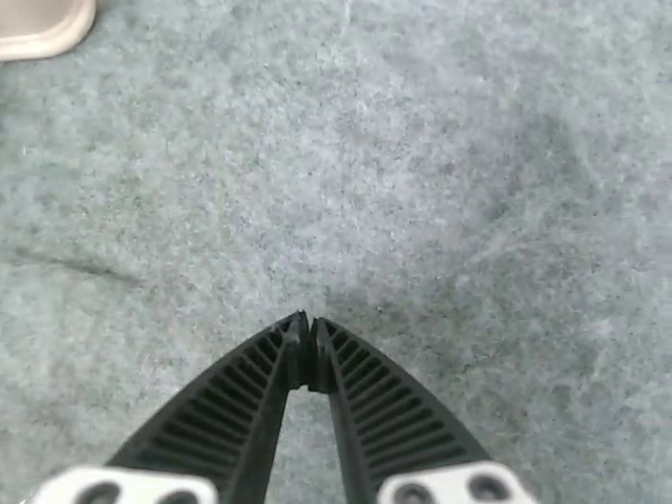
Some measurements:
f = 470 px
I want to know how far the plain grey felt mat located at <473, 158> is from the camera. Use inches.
6.6 in from the camera.

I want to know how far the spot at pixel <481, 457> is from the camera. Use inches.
3.2 in from the camera.

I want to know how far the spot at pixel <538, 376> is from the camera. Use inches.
6.0 in from the camera.

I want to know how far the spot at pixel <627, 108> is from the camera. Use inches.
6.8 in from the camera.

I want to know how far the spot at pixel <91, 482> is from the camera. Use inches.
2.8 in from the camera.

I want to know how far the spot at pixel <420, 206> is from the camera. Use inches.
6.4 in from the camera.

